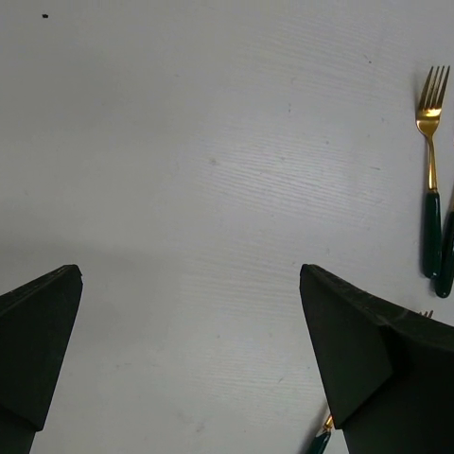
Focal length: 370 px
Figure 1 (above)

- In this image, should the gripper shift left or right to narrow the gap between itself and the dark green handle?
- Right
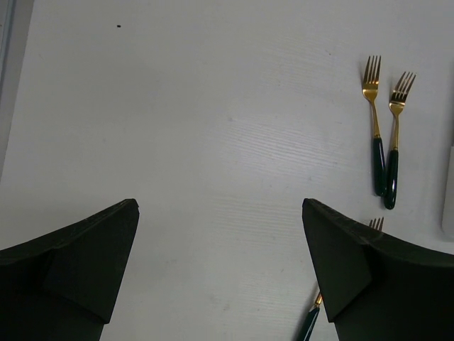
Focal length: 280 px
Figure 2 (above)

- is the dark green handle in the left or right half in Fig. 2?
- Right
